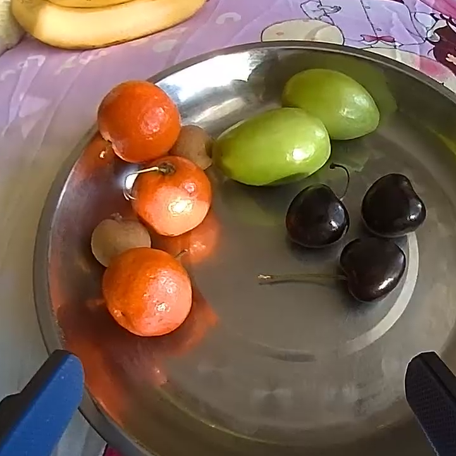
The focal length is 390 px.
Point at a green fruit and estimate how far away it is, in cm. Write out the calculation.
Location: (281, 145)
Opposite edges: (213, 159), (328, 136)
Size in pixels = sqrt((328 - 213)^2 + (159 - 136)^2) = 117 px
True size: about 5.5 cm
Distance from the camera = focal length * true size / size in pixels = 390 * 5.5 / 117 = 18.3 cm
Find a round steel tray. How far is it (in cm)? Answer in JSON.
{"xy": [271, 408], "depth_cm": 14.5}
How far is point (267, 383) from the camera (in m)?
0.150
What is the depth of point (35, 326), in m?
0.162
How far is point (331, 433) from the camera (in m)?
0.138
